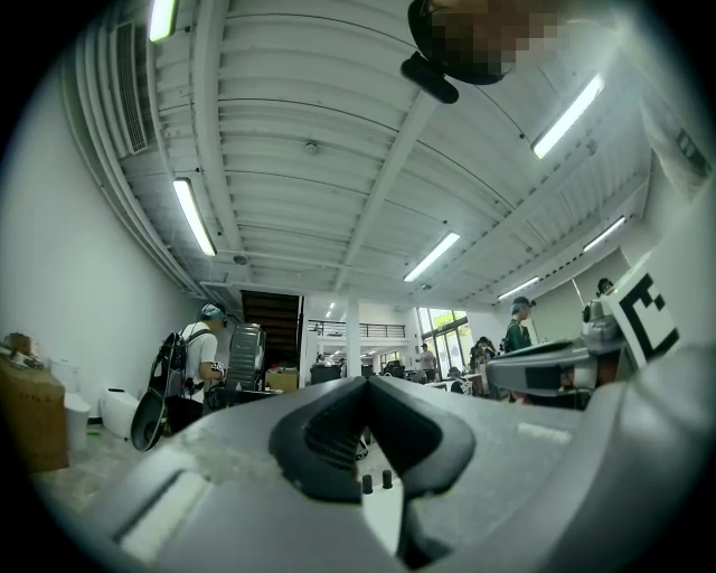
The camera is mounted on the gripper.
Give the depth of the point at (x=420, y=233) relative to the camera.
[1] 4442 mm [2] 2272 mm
[2] 2272 mm
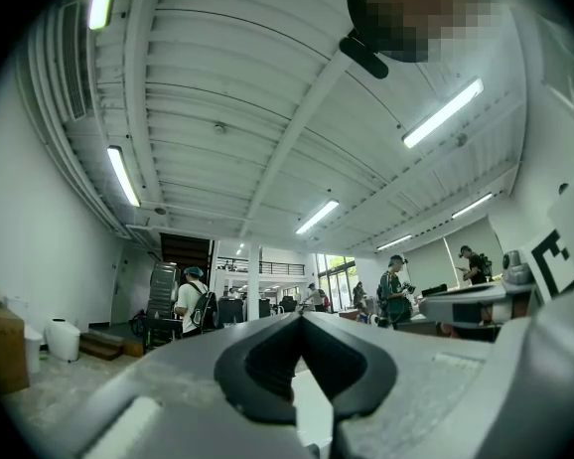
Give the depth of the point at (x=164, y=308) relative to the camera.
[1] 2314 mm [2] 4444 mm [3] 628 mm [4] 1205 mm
[1] 2314 mm
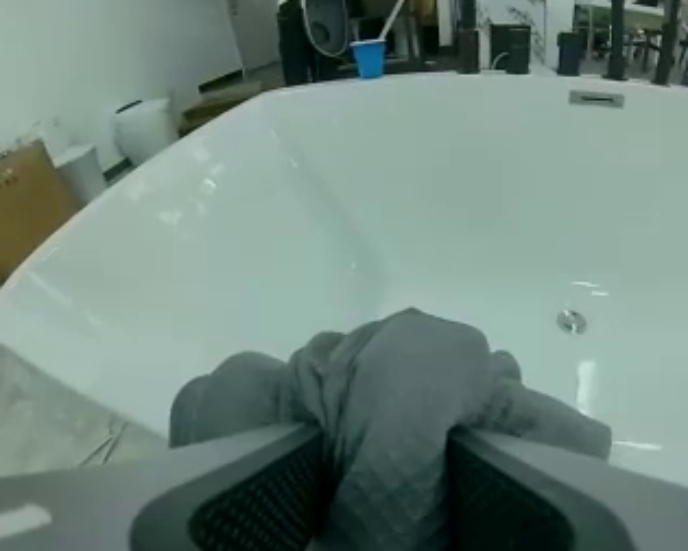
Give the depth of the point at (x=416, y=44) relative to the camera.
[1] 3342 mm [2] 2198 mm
[2] 2198 mm
